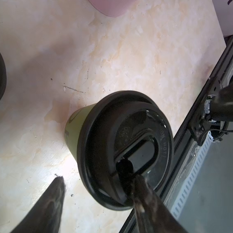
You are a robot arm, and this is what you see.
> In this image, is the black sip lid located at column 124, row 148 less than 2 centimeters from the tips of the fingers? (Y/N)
N
